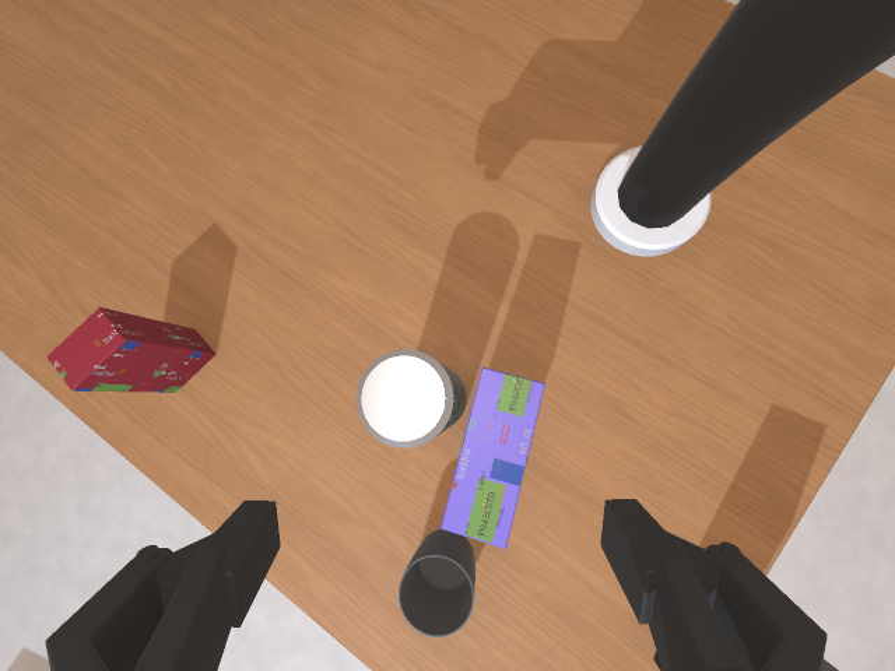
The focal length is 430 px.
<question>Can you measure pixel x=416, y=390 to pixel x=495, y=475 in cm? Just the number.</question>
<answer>6.2</answer>
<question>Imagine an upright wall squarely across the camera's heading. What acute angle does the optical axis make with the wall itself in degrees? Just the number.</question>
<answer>10</answer>
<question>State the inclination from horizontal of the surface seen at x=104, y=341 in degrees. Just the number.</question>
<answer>0</answer>
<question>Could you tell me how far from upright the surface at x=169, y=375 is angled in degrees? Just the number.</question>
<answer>0</answer>
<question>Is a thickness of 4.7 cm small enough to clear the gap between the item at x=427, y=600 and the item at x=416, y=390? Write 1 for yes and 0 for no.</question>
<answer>1</answer>
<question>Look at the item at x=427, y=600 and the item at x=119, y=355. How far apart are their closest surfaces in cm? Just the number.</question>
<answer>23.9</answer>
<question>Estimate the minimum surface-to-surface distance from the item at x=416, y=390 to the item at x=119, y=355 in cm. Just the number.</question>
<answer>17.4</answer>
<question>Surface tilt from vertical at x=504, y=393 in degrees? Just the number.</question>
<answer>90</answer>
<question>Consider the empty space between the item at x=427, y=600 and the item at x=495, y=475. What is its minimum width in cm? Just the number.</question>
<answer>3.3</answer>
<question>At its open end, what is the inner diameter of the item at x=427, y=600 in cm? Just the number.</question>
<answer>4.7</answer>
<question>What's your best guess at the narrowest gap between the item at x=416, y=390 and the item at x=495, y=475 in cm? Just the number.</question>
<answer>0.9</answer>
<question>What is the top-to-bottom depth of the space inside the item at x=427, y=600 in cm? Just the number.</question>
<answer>6.2</answer>
